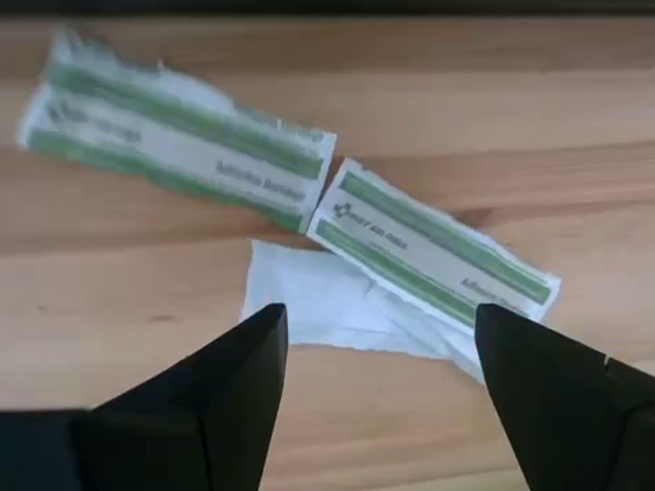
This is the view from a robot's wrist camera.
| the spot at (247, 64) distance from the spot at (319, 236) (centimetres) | 5.5 |
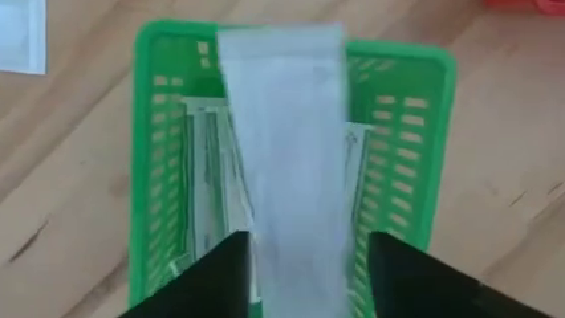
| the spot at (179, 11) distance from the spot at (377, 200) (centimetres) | 12.3 |
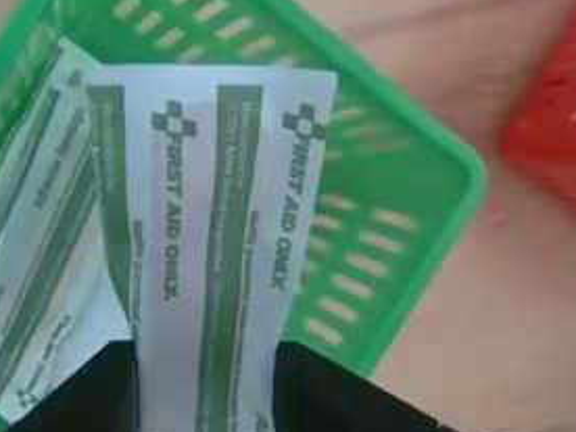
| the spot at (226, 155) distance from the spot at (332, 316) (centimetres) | 9.5 |
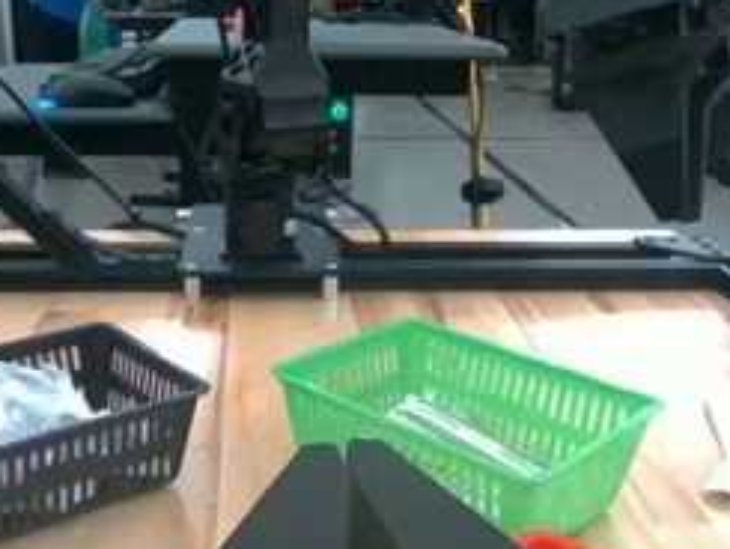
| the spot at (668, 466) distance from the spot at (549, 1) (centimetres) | 25.5 |
